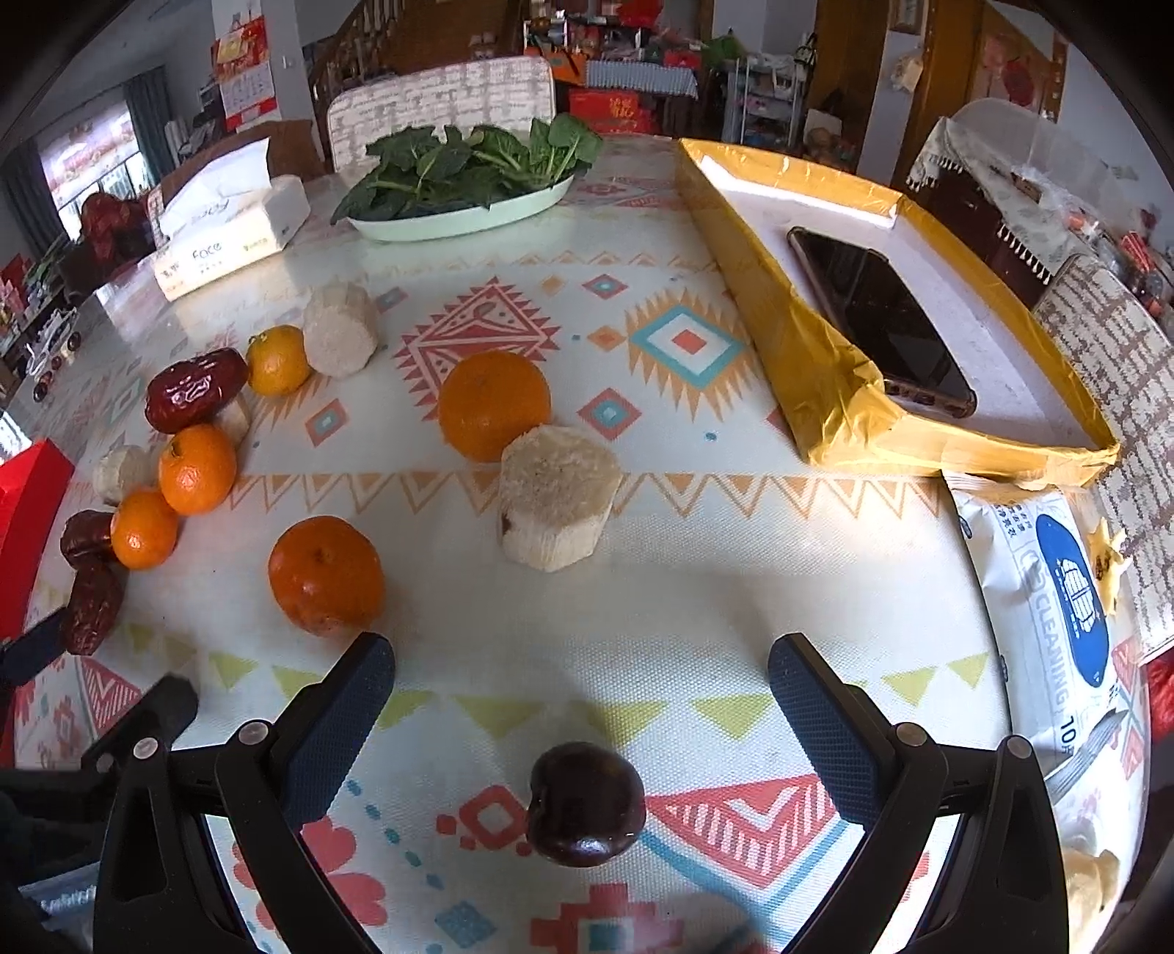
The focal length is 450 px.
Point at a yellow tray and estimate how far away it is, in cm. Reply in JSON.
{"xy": [830, 382], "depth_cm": 12.3}
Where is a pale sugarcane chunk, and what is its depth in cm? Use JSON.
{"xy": [555, 496], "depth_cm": 11.3}
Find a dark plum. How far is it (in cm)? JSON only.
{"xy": [585, 804], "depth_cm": 7.6}
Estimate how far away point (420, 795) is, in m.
0.094
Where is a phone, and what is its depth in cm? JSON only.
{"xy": [881, 316], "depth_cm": 18.2}
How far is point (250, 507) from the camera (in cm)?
14.0
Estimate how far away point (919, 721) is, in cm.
9.7
